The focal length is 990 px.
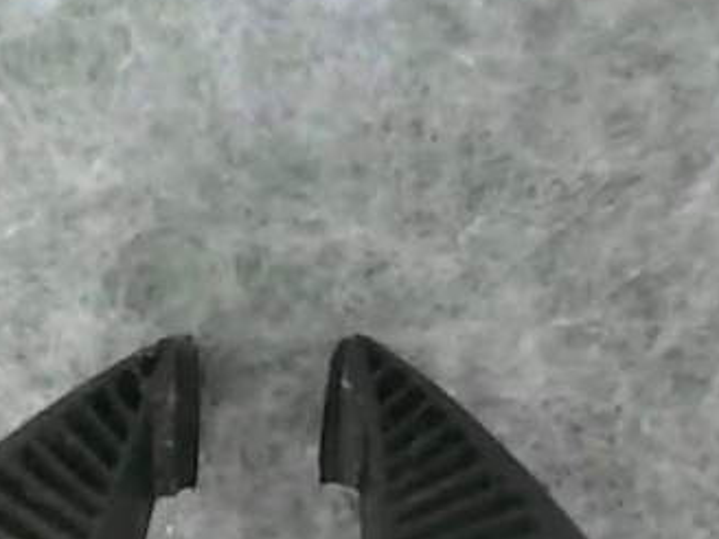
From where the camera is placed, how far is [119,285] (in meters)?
0.116

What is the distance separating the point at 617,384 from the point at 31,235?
0.247ft

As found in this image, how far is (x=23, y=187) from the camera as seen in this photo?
111mm

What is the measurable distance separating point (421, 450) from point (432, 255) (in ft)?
0.086

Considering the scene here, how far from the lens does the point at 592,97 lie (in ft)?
0.396

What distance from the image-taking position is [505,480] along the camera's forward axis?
102mm

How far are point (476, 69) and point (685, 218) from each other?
33 mm

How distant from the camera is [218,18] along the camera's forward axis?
0.111m

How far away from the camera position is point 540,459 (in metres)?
0.131

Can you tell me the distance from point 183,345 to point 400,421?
0.087 ft

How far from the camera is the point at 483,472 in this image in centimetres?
10.3

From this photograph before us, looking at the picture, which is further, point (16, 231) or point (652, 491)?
point (652, 491)

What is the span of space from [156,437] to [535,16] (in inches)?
2.57

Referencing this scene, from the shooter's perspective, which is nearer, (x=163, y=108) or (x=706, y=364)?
(x=163, y=108)

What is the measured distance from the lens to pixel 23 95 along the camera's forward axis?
109 millimetres

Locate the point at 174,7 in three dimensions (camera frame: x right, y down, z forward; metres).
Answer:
(-0.021, -0.030, 0.110)

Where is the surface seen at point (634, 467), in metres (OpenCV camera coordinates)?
(0.035, 0.026, 0.134)

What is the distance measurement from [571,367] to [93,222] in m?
0.062

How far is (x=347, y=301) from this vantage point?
12.2 centimetres

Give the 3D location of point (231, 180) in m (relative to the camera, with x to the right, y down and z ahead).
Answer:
(-0.015, -0.010, 0.115)
